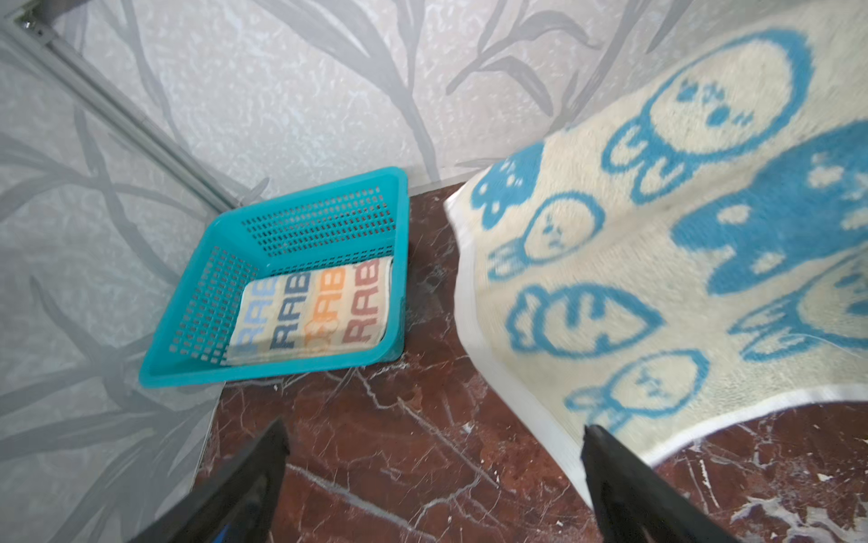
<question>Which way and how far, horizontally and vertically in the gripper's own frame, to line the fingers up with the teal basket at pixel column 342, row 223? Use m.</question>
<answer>0.141 meters left, then 0.070 meters down.</answer>
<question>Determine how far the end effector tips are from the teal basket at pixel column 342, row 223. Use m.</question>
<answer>0.442 meters.</answer>
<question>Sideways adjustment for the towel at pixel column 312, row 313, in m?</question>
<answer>0.165 meters left.</answer>
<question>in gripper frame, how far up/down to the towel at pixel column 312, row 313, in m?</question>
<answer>0.156 meters down.</answer>
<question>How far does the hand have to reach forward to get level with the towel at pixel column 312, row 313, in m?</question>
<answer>0.300 meters.</answer>
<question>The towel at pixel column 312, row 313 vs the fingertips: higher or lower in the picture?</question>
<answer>Higher.</answer>
